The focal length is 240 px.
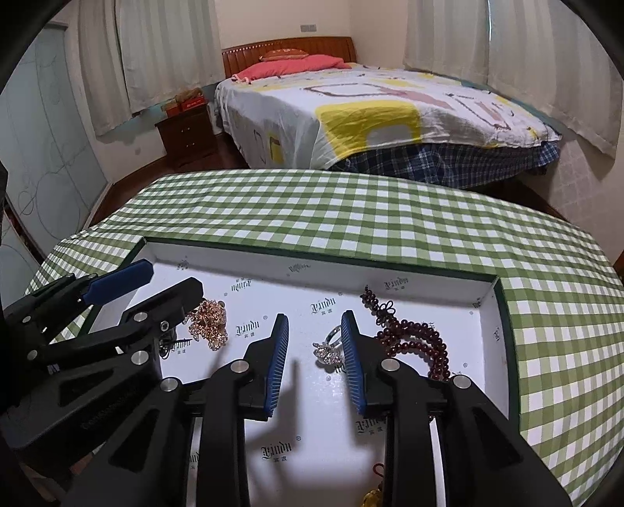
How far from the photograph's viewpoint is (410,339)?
0.477ft

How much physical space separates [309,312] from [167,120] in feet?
6.797

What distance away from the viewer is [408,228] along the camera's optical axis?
0.246 meters

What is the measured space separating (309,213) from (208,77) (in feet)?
7.197

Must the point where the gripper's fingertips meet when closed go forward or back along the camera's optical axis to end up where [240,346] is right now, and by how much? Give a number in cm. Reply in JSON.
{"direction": "forward", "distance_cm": 3.0}

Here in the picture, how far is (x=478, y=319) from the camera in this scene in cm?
15.0

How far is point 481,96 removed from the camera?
738 millimetres

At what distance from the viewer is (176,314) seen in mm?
102

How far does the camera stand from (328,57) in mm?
1493

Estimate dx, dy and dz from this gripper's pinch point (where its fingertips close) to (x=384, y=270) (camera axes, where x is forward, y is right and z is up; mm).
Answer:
(31, 47, 30)

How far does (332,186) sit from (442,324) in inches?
9.37

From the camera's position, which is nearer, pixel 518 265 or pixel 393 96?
pixel 518 265

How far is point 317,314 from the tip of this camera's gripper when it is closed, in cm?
4.2

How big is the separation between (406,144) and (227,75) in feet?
6.902

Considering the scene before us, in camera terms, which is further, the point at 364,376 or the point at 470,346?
the point at 470,346

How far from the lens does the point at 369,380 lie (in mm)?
74

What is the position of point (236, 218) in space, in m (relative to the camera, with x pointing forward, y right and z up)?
(0.288, -0.099, 0.054)

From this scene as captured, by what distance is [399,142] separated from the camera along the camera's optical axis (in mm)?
396

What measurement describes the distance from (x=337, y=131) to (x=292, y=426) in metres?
0.386

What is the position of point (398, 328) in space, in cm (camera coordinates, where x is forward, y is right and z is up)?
(14.7, 5.5, -4.4)

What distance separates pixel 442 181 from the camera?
1.556 feet

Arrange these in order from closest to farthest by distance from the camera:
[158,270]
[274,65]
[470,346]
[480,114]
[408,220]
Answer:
[470,346] → [158,270] → [408,220] → [480,114] → [274,65]

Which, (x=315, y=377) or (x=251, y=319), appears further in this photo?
(x=251, y=319)

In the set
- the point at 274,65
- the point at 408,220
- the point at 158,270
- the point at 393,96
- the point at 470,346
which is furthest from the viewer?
the point at 274,65

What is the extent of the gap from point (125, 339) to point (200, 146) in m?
2.116

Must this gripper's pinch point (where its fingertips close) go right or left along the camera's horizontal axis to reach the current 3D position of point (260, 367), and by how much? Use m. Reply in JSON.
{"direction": "left", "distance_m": 0.021}

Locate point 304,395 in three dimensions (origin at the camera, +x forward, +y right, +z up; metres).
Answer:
(0.133, -0.007, -0.084)
